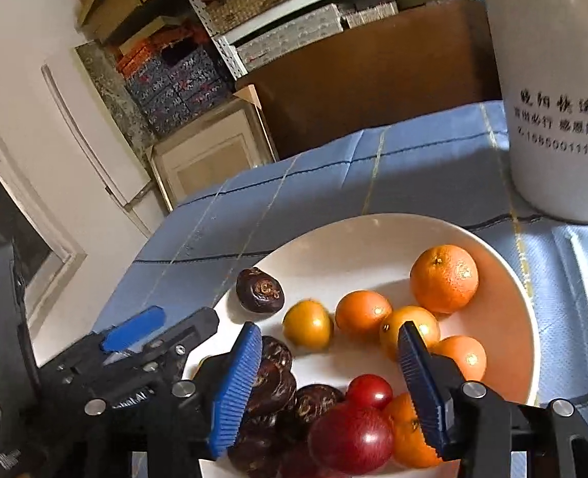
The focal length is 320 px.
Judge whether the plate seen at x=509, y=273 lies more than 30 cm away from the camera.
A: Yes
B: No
B
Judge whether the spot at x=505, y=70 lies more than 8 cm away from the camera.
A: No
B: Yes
B
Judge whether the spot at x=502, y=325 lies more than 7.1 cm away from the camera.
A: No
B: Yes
B
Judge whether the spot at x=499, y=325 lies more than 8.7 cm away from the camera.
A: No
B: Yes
B
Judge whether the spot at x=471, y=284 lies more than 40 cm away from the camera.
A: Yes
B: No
B
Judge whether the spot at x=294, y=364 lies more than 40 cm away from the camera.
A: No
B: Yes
A
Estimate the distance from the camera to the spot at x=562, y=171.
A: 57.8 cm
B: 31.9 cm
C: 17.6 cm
C
